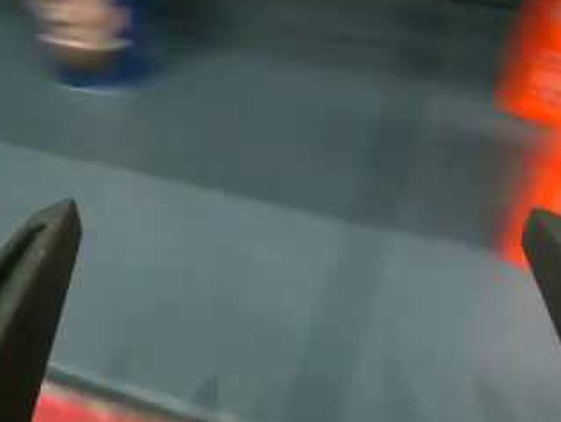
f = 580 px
[request] From this vantage point, how far off is the chip can seen at (84, 9)?
[1] 17 cm
[2] 8 cm
[3] 34 cm
[reply] [3]
[request] Which one is farther, camera-wise: pixel (257, 359) or pixel (23, 34)?
[1] pixel (257, 359)
[2] pixel (23, 34)
[reply] [2]
[request] How far does pixel (363, 341) sit from the chip can seen at (84, 9)?
[1] 15 cm
[2] 9 cm
[3] 6 cm
[4] 25 cm
[reply] [4]
[request] What's the z-distance of pixel (275, 70) from the camera?
[1] 23 cm
[2] 40 cm
[3] 14 cm
[reply] [2]
